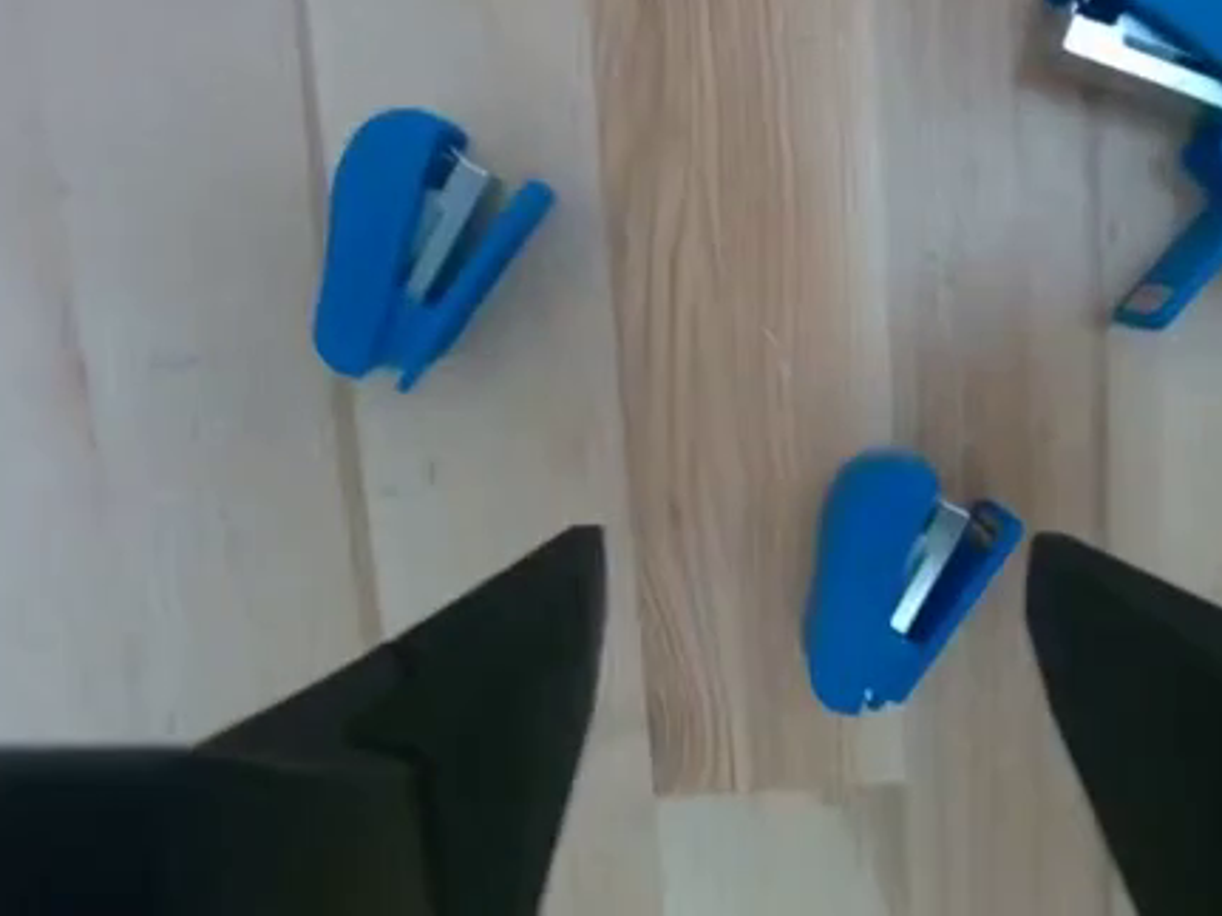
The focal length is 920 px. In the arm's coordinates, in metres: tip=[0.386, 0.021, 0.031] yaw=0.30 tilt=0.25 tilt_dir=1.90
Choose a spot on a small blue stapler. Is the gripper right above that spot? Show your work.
Small blue stapler: at (897, 577)
Going straight down, the gripper lands at: (799, 494)
Offset right in the image ≈ 0.014 m
Offset up in the image ≈ -0.011 m
Image right, in the arm's axes = (cos(yaw), sin(yaw)) = (cos(0.30), sin(0.30)) = (0.955, 0.296)
Image up, in the arm's axes = (-sin(yaw), cos(yaw)) = (-0.296, 0.955)
Move = offset right × image right + offset up × image up = 0.014 × (0.955, 0.296) + (-0.011) × (-0.296, 0.955) = (0.017, -0.006) m
New position = tip + move = (0.386, 0.021) + (0.017, -0.006) = (0.403, 0.015) m
Distance to move = √(0.017² + (-0.006)²) = 0.018 m
Lined up (within 0.02 m)? 0.018 < 0.02, so yes
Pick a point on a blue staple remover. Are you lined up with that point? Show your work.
Blue staple remover: at (1186, 69)
Going straight down, the gripper lands at: (799, 494)
Offset right in the image ≈ 0.052 m
Offset up in the image ≈ 0.063 m
Image right, in the arm's axes = (cos(yaw), sin(yaw)) = (cos(0.30), sin(0.30)) = (0.955, 0.296)
Image up, in the arm's axes = (-sin(yaw), cos(yaw)) = (-0.296, 0.955)
Move = offset right × image right + offset up × image up = 0.052 × (0.955, 0.296) + 0.063 × (-0.296, 0.955) = (0.031, 0.076) m
New position = tip + move = (0.386, 0.021) + (0.031, 0.076) = (0.417, 0.097) m
Distance to move = √(0.031² + 0.076²) = 0.082 m
Lined up (within 0.02 m)? 0.082 ≥ 0.02, so no
